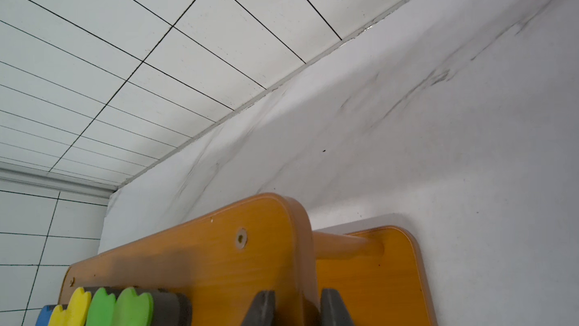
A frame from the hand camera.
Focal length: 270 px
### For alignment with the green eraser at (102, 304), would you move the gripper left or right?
Easy: left.

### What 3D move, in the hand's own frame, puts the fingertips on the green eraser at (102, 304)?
The gripper should go 0.108 m left, 0.050 m down and 0.035 m forward.

